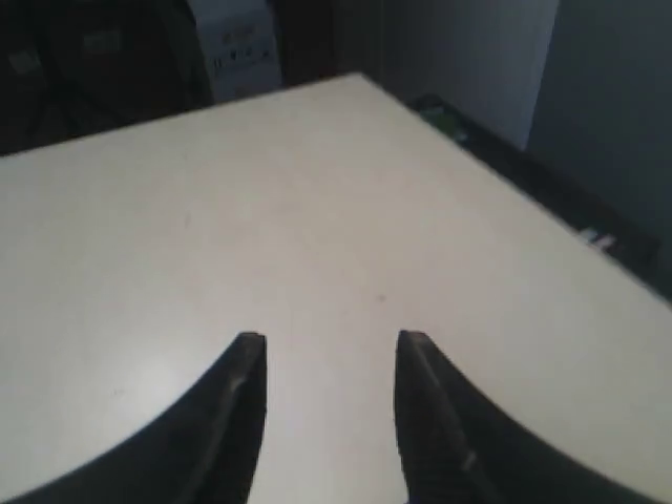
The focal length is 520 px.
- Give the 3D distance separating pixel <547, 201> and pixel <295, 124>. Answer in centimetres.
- Around 41.5cm, point to point.
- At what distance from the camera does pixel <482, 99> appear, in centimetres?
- It's 109.6cm away.
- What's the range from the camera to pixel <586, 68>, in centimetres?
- It's 81.2cm away.
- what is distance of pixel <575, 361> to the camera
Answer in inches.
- Roughly 14.4in from the viewpoint.
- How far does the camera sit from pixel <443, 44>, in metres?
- It's roughly 1.189m from the lens.
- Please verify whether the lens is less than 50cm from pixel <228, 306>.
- yes
